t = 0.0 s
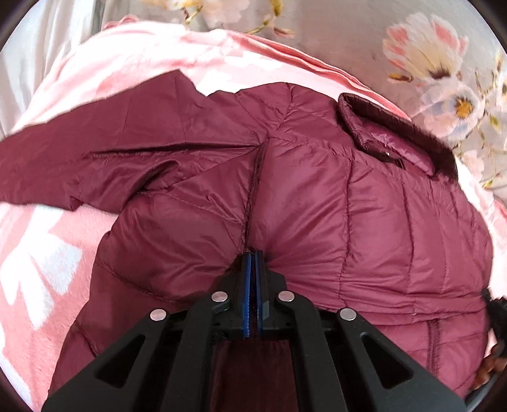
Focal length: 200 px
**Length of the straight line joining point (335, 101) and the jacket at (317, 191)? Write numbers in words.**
Eighteen centimetres

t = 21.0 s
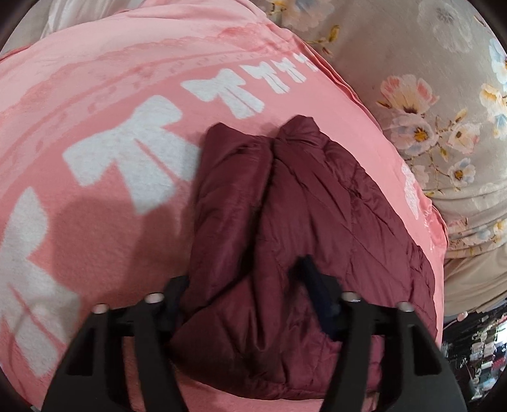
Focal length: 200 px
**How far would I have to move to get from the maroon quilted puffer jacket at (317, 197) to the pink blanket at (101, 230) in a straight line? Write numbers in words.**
Fifteen centimetres

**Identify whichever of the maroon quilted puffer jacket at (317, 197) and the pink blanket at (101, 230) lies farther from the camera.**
The maroon quilted puffer jacket

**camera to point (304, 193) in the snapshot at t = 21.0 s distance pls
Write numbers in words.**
Fourteen centimetres

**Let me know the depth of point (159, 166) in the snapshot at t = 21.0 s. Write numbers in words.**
Thirteen centimetres

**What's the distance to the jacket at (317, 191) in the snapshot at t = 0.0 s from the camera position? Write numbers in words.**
Fourteen centimetres

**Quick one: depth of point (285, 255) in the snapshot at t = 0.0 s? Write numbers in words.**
Eleven centimetres

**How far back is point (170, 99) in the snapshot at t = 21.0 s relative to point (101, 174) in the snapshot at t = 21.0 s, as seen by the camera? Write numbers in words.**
Six centimetres

